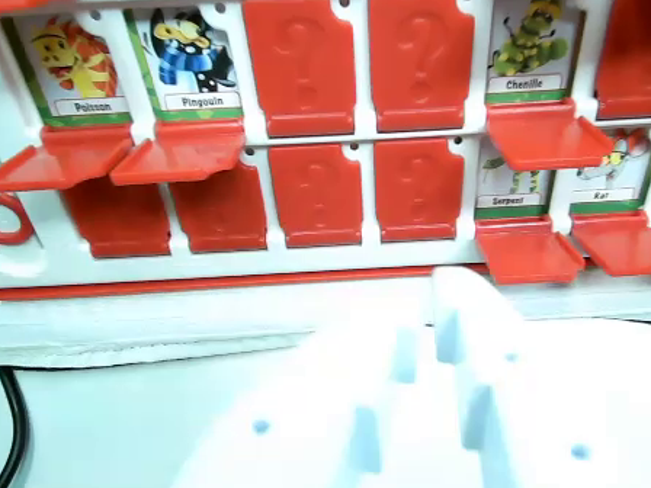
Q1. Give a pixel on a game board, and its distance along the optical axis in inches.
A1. (345, 278), 7.1 inches

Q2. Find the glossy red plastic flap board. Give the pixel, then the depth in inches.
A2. (345, 121), 5.7 inches

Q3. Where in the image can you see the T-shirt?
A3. T-shirt not found

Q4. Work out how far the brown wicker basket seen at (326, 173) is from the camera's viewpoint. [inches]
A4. Brown wicker basket not found

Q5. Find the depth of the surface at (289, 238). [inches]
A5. 6.7 inches

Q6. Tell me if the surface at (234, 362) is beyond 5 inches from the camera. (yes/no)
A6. Yes

